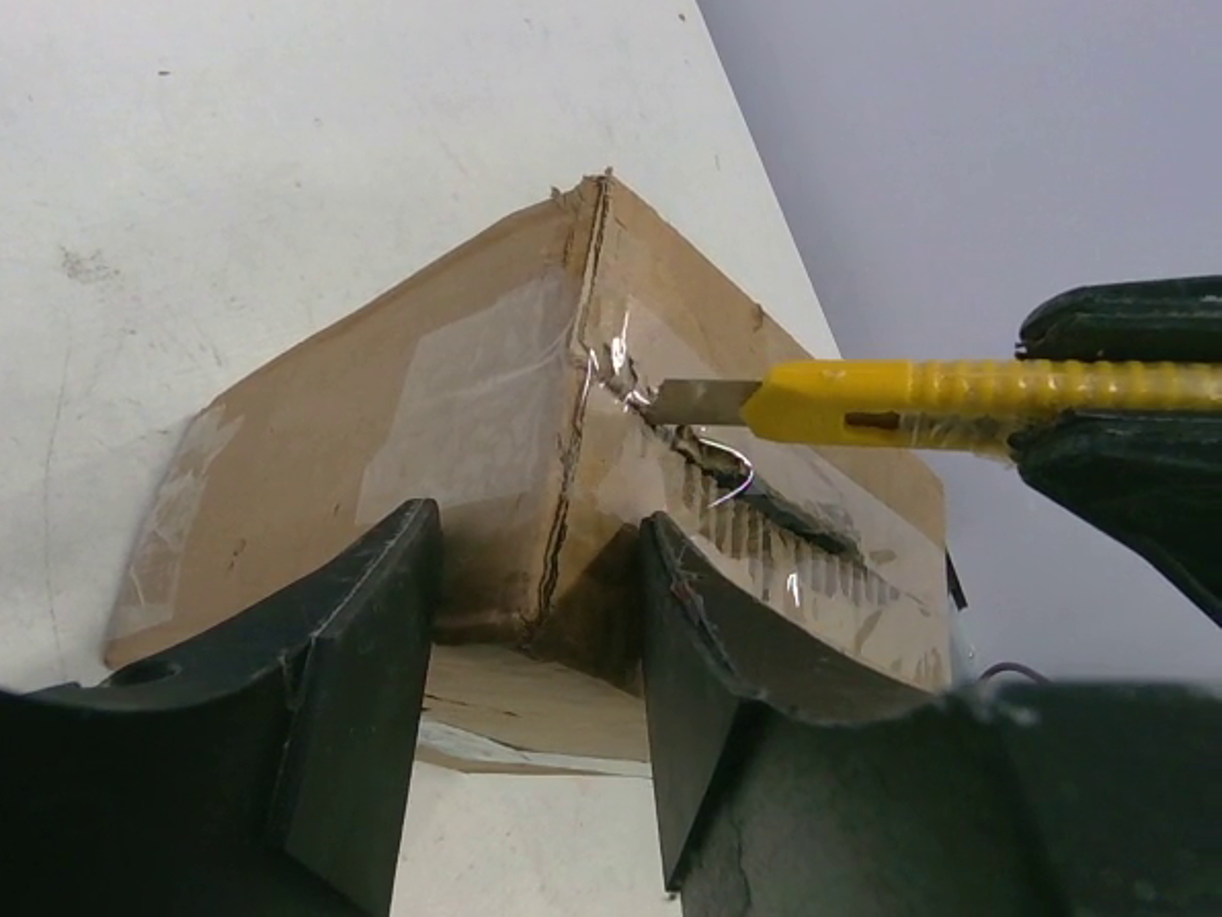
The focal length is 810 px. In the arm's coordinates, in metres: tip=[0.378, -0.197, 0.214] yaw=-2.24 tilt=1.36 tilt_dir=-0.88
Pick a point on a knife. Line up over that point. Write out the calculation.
Knife: pixel (938, 401)
Going straight down, the gripper lands at: (534, 526)
Offset right in the image: about 0.021 m
Offset up in the image: about 0.011 m
Image right, in the arm's axes = (cos(yaw), sin(yaw)) = (cos(-2.24), sin(-2.24)) = (-0.620, -0.784)
Image up, in the arm's axes = (-sin(yaw), cos(yaw)) = (0.784, -0.620)
Move = offset right * image right + offset up * image up = 0.021 * (-0.620, -0.784) + 0.011 * (0.784, -0.620) = (-0.004, -0.023) m
Target = tip + move = (0.378, -0.197) + (-0.004, -0.023) = (0.374, -0.220) m
Length of the move = sqrt((-0.004)^2 + (-0.023)^2) = 0.023 m
Lined up before the move (within 0.02 m)? 0.023 >= 0.02, so no
